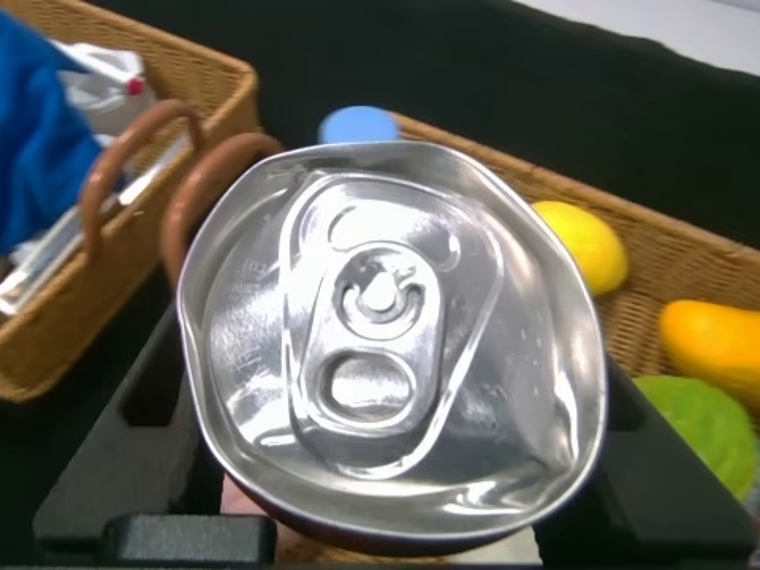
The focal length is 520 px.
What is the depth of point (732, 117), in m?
0.491
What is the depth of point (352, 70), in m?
0.520
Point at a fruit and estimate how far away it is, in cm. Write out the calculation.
Location: (586, 235)
Endpoints: (563, 203), (617, 285)
Apparent span = √((617 − 563)² + (285 − 203)²) = 98 px
Physical span ≈ 6.4 cm
Distance from the camera = focal length × physical span ÷ apparent span = 520 × 6.4 ÷ 98 = 34.0 cm
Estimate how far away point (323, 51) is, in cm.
53.6
